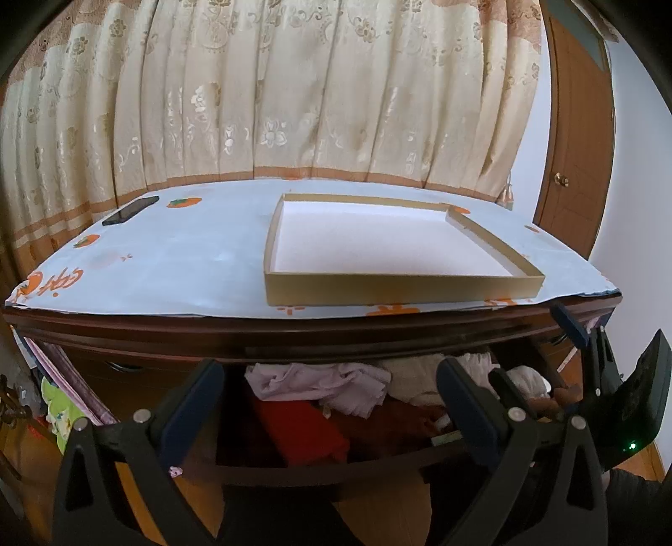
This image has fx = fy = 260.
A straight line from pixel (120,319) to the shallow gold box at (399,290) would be 24.5 cm long.
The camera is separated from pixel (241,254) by 27.0 cm.
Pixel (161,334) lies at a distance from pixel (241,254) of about 12.7 cm.
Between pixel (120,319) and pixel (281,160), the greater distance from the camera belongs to pixel (281,160).
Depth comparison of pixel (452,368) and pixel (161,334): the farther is pixel (161,334).
